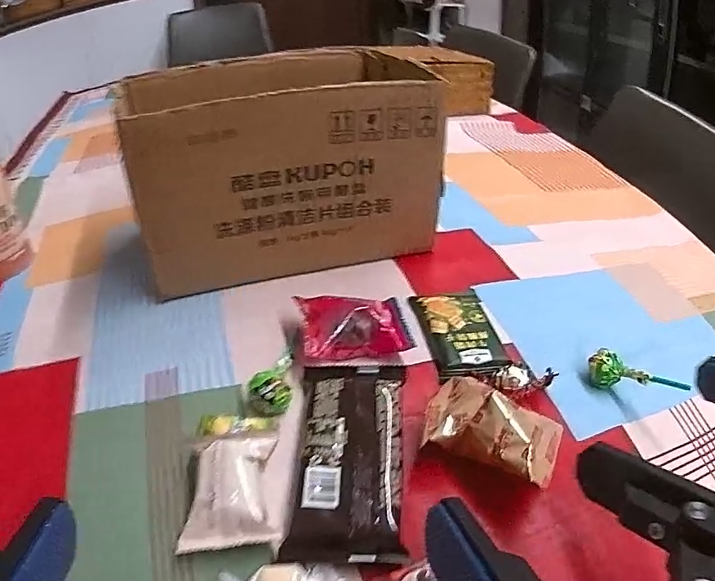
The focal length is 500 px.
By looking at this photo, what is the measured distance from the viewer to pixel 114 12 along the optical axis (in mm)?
1641

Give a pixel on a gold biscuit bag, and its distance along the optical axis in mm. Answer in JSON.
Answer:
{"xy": [493, 438], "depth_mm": 238}

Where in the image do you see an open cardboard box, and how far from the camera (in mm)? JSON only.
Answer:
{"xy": [285, 173], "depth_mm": 335}

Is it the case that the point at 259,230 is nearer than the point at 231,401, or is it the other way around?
the point at 231,401

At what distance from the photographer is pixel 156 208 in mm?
315

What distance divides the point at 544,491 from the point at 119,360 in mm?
282

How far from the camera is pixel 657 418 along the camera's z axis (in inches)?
11.48

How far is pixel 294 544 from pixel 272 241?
0.223 m

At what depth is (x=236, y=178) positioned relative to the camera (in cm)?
32.5

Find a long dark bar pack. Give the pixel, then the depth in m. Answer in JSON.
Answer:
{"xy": [346, 467], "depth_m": 0.240}

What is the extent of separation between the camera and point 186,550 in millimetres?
200

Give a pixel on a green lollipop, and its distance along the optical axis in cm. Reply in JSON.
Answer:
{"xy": [611, 370], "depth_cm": 30.1}

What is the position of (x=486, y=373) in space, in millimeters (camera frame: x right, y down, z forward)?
(81, 49, 304)

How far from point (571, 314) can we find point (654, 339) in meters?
0.077

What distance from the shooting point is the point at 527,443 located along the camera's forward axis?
23.1 cm

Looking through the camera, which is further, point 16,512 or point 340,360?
point 340,360

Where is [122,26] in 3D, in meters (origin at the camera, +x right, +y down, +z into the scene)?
(-0.874, -1.122, 1.686)

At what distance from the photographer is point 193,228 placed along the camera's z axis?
13.18 inches

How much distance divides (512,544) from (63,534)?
211mm

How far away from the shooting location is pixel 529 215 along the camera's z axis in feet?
1.645

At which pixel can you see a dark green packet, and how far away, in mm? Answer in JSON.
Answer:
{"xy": [460, 332], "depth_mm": 331}

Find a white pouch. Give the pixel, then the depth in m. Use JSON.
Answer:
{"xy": [232, 487], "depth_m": 0.216}
